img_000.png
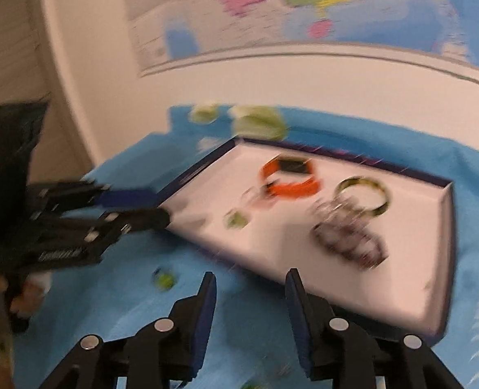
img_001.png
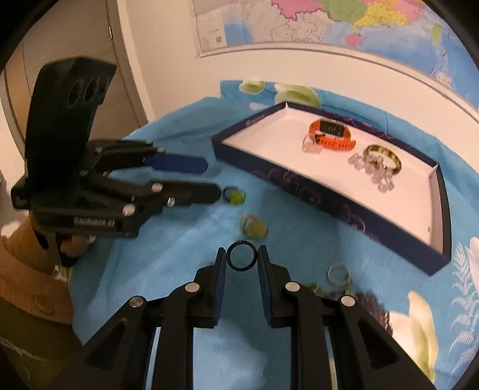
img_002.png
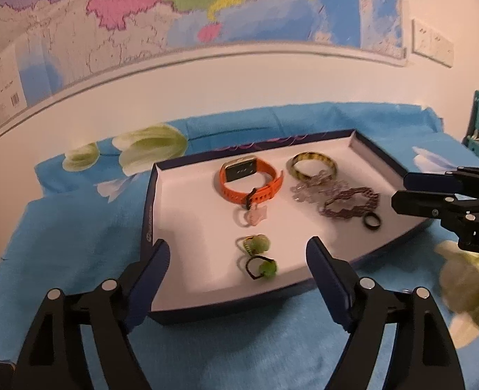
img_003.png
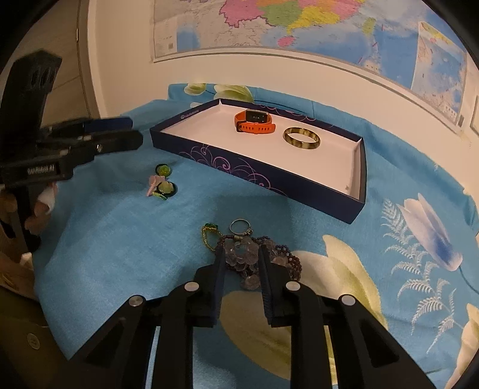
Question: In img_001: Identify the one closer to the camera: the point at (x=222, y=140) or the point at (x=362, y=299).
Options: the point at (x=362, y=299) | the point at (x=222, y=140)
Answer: the point at (x=362, y=299)

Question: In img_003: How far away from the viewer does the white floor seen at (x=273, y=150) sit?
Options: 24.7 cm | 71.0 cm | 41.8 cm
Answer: 24.7 cm

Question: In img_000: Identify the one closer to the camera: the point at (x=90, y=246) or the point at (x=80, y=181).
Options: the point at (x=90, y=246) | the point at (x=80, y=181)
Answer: the point at (x=90, y=246)

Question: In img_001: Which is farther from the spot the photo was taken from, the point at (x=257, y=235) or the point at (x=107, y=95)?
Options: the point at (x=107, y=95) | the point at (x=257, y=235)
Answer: the point at (x=107, y=95)

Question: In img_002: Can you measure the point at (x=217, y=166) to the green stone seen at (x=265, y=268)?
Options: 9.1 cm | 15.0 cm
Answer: 15.0 cm

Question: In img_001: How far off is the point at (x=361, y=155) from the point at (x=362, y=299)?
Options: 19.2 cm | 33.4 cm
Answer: 19.2 cm

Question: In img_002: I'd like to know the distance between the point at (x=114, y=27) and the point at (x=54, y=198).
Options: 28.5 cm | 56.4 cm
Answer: 28.5 cm

